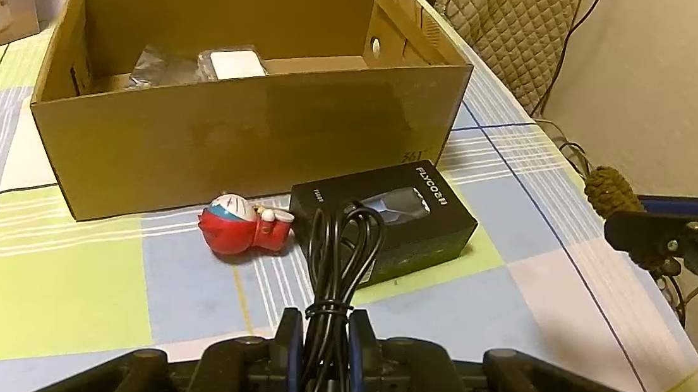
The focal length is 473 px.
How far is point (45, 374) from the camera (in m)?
0.271
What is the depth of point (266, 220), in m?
0.341
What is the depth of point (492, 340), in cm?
33.8
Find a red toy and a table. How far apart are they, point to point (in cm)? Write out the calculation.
Red toy: at (246, 227), depth ≈ 33.8 cm
Table: at (24, 298), depth ≈ 30.5 cm
Offset across the image ≈ 18.5 cm
Depth offset = 33.8 − 30.5 = 3.3 cm
Straight-line distance = √(offset across the image² + depth offset²) = √(18.5² + 3.3²) = 18.8 cm
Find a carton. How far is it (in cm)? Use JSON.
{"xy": [251, 89], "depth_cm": 30.9}
